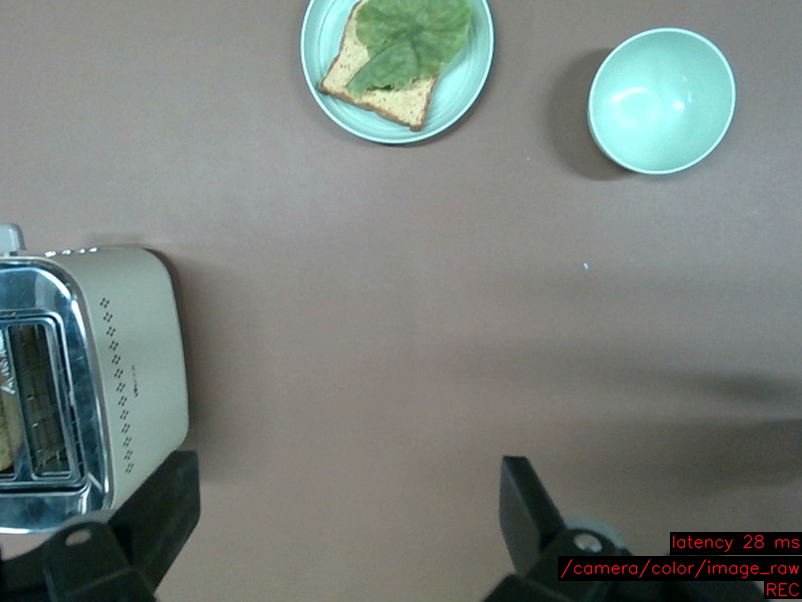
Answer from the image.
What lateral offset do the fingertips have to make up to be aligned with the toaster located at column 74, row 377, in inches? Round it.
Left: 10 in

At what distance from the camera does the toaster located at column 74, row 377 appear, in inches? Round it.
About 17 in

